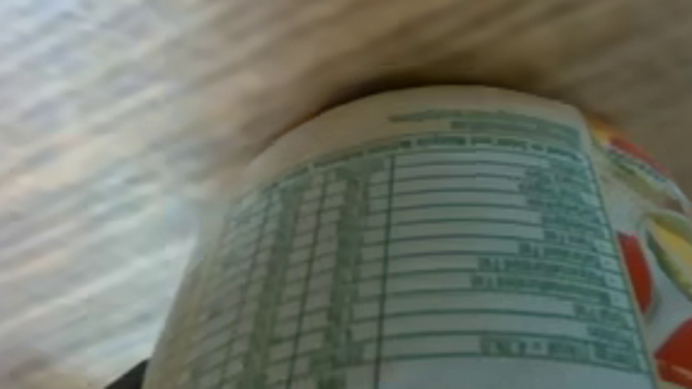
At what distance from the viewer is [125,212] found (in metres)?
0.112

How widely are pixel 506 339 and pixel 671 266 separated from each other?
2.3 cm

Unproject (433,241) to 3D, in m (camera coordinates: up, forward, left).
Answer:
(-0.004, 0.073, -0.008)

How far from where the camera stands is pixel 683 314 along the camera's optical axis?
0.233ft

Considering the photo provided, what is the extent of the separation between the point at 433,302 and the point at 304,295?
12 millimetres

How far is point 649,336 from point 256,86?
0.054 meters

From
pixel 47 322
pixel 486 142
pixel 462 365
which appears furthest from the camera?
pixel 47 322

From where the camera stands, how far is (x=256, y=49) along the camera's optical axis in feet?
0.308

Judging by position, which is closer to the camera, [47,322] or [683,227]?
[683,227]

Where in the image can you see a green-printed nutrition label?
[455, 312]

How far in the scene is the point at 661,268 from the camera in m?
0.075

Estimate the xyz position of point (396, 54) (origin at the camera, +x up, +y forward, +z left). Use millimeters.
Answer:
(17, 93, -6)

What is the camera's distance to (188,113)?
0.100 meters

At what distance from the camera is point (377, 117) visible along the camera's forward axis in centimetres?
8.8

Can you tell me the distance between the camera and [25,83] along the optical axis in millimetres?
99

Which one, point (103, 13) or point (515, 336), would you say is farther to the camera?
point (103, 13)

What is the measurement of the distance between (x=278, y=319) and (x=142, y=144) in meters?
0.041

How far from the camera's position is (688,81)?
92 mm
